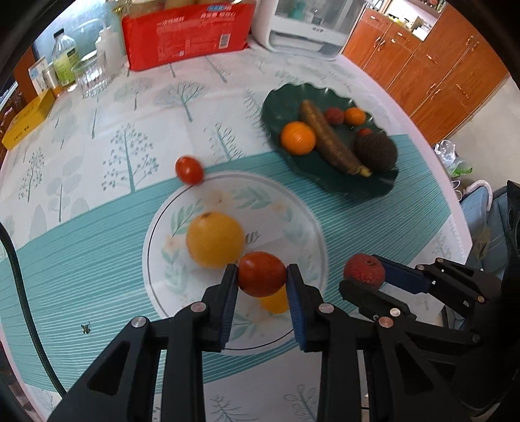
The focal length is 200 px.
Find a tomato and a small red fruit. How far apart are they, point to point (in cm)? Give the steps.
Tomato: at (262, 276), depth: about 10.7 cm
Small red fruit: at (365, 268), depth: about 12.4 cm
Difference in the image plane: about 7.3 cm
Depth difference = 12.4 - 10.7 = 1.7 cm
Distance = sqrt(difference in the image plane^2 + depth difference^2) = sqrt(7.3^2 + 1.7^2) = 7.5 cm
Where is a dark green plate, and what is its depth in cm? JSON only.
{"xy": [282, 103], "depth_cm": 27.4}
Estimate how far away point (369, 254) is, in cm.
23.3
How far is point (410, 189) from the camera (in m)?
0.299
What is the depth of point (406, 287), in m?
0.117
